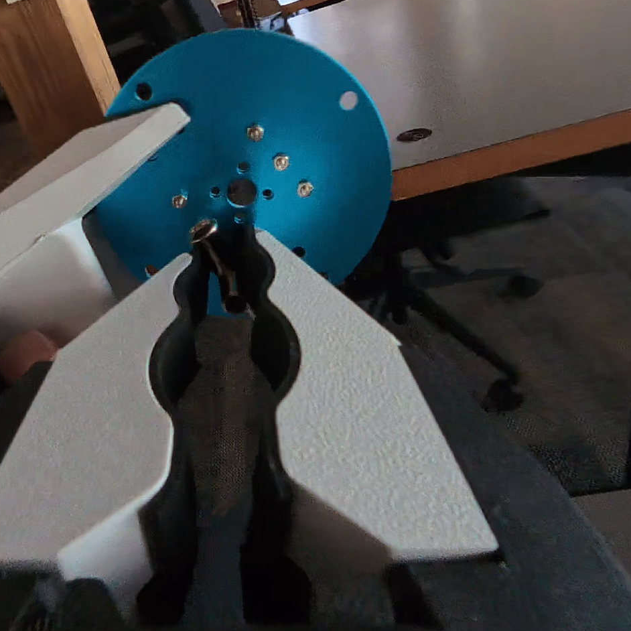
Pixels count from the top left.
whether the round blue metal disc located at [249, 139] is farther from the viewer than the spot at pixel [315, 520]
yes
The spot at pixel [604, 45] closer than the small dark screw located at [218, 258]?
no
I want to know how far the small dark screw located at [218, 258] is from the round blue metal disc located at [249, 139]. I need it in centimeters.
Just about 3.2 centimeters.
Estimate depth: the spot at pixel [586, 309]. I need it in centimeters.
It's about 146.0 centimeters away.
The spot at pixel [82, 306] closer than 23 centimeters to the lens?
yes
